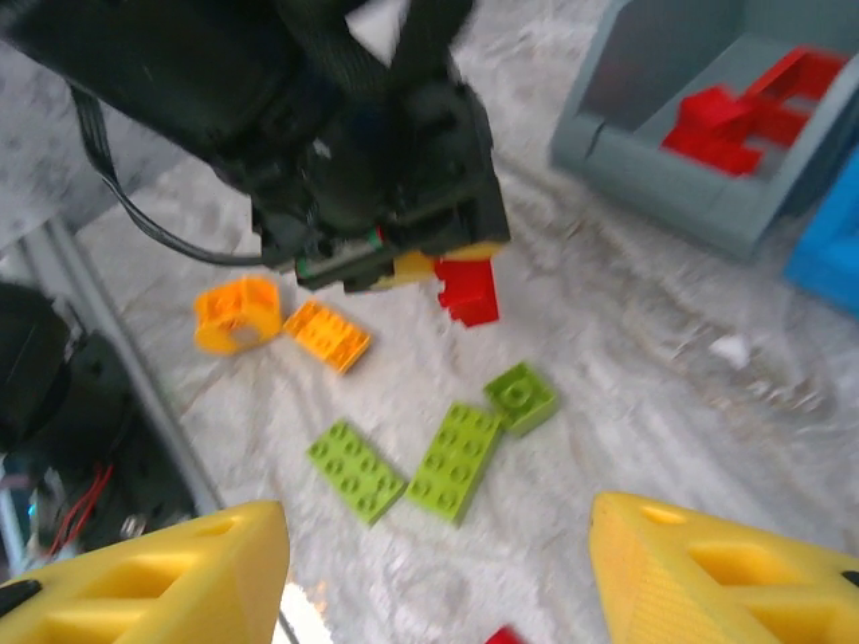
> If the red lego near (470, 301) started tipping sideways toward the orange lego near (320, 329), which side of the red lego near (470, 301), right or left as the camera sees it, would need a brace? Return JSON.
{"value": "left"}
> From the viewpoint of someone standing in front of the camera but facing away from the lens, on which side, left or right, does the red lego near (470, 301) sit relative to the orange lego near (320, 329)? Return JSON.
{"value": "right"}
